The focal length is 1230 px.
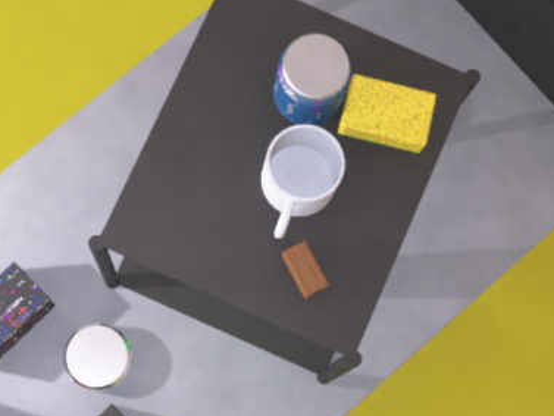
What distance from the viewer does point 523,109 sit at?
1.709 m

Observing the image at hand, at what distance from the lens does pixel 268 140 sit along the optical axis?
1.368 meters

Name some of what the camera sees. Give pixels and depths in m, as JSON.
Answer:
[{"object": "jar", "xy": [312, 80], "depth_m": 1.278}]

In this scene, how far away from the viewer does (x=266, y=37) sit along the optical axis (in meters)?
1.392

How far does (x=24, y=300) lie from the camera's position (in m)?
1.540

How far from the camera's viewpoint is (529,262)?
8.515 feet

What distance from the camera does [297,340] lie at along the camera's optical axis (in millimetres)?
1617

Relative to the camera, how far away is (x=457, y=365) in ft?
8.336

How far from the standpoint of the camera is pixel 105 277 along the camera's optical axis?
1.517 meters

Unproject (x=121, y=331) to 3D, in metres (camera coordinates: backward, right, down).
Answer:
(-1.608, -0.203, 0.161)

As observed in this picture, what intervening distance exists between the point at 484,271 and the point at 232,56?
1.633ft

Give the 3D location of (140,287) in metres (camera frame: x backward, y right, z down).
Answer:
(-1.616, -0.179, 0.104)
